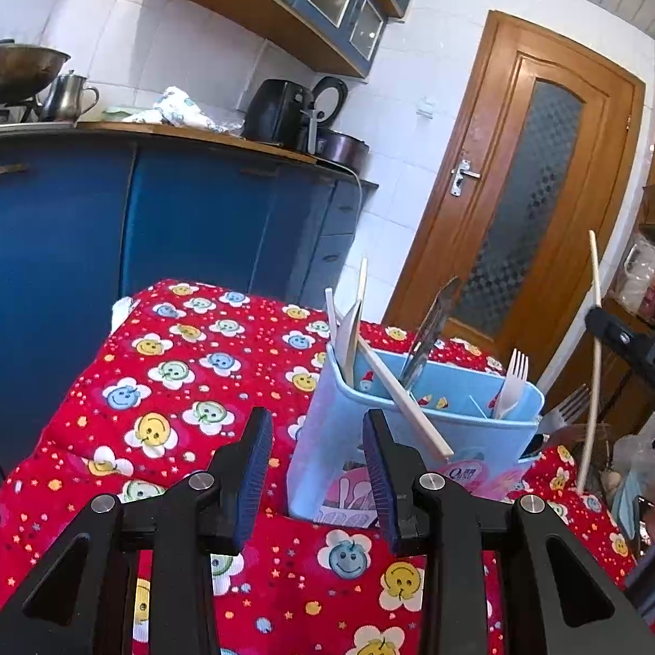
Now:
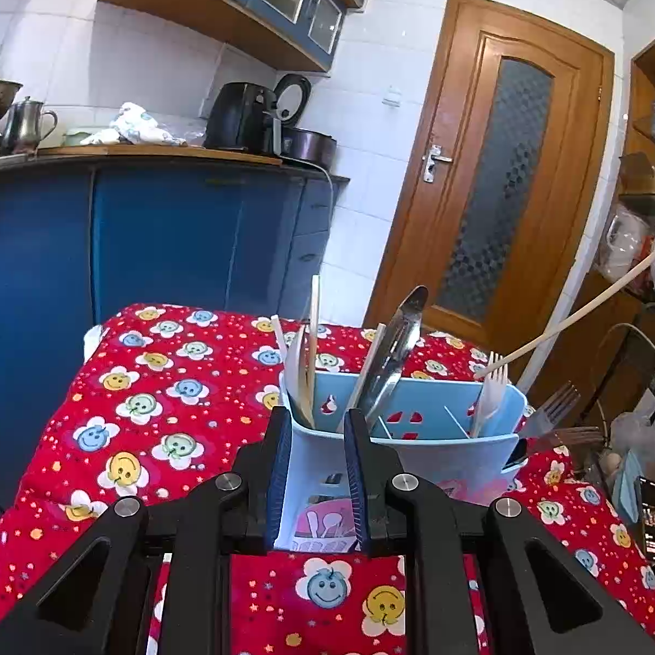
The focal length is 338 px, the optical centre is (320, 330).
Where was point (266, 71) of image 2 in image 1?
[305, 71]
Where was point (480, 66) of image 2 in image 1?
[515, 86]
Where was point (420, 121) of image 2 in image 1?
[452, 134]
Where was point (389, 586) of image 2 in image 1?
[406, 562]
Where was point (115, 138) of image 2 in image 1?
[158, 120]
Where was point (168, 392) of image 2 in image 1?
[201, 362]
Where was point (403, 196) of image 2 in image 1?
[429, 207]
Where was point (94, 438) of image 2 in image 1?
[124, 397]
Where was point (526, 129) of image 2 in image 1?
[554, 152]
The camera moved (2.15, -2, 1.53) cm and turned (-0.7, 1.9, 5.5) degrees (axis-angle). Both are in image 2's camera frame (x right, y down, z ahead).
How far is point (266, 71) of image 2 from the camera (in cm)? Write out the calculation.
Same point in image 1: (305, 71)
Lens distortion: too large to triangulate
Estimated depth ≈ 128.3 cm
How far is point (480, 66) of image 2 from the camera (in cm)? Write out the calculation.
Same point in image 1: (515, 86)
Lens distortion: too large to triangulate
Estimated depth ≈ 102.7 cm
